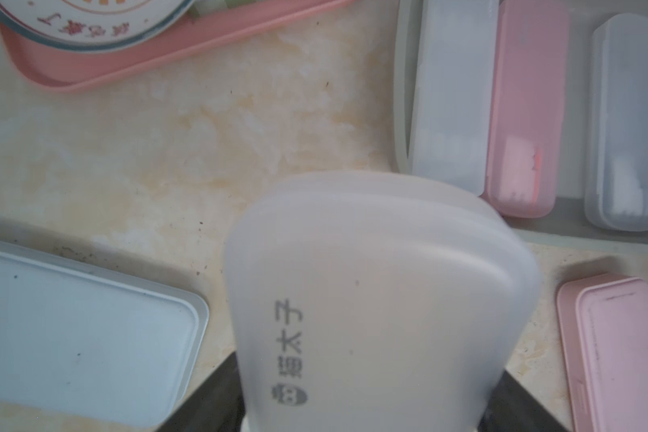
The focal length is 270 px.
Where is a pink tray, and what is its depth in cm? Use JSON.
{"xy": [61, 71], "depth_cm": 21.7}
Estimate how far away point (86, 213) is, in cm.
21.8
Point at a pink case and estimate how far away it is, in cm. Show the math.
Location: (532, 33)
Endpoints: (492, 99), (564, 105)
Size in pixels = sqrt((564 - 492)^2 + (105 - 99)^2) = 72 px
True size: about 7.6 cm
Distance = focal length * true size / size in pixels = 270 * 7.6 / 72 = 28.5 cm
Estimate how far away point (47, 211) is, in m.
0.214
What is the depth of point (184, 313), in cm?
20.6
